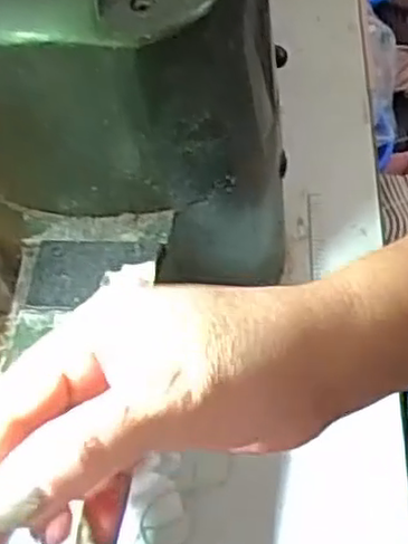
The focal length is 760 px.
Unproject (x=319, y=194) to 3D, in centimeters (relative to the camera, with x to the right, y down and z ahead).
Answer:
(10.6, -7.1, 69.3)

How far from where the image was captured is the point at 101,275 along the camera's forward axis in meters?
0.442

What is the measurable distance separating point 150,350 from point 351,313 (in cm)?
6.8

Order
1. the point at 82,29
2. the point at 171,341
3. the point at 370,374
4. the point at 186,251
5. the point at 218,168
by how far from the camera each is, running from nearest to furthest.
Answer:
1. the point at 171,341
2. the point at 370,374
3. the point at 82,29
4. the point at 218,168
5. the point at 186,251

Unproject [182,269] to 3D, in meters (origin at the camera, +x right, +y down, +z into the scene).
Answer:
(-0.016, -0.002, 0.615)

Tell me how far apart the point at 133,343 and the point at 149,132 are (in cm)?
18.9

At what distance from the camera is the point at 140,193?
0.449 metres

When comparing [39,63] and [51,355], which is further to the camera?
[39,63]

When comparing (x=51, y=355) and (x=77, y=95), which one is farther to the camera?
(x=77, y=95)

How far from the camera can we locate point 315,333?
250 millimetres

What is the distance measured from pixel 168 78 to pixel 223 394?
205mm

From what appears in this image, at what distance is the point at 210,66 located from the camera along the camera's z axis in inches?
15.59

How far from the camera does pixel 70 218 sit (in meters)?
0.464

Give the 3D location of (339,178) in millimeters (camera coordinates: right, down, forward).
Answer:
(126, -88, 704)

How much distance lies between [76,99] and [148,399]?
0.208 metres

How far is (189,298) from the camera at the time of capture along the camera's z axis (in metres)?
0.253

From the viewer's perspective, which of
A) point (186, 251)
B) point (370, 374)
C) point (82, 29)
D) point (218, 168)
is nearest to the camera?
point (370, 374)

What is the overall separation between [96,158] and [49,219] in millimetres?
63

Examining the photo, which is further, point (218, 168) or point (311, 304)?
point (218, 168)

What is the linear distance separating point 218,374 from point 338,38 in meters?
0.665

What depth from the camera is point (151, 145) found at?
417 mm

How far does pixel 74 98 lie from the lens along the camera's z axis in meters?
0.387

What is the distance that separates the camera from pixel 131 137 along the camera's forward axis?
40.9 cm
